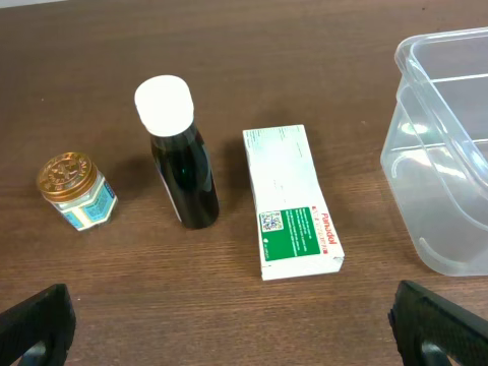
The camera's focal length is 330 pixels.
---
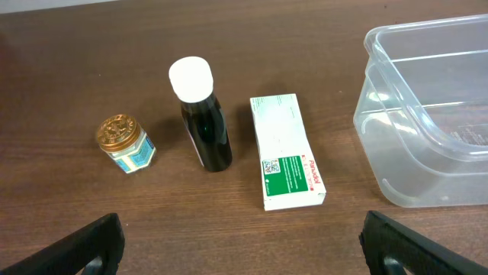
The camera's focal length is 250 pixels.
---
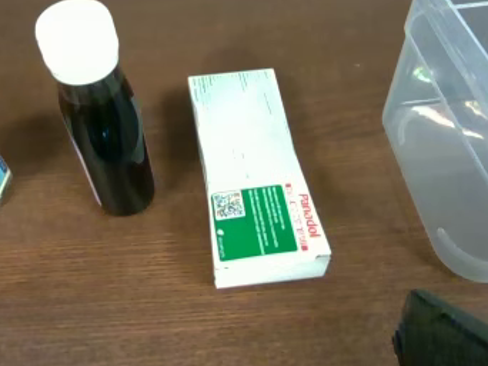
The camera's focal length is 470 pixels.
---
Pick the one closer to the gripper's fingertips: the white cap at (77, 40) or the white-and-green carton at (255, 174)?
The white cap

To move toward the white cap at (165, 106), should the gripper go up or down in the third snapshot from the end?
Up

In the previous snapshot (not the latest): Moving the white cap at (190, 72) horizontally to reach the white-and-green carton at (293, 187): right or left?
Right

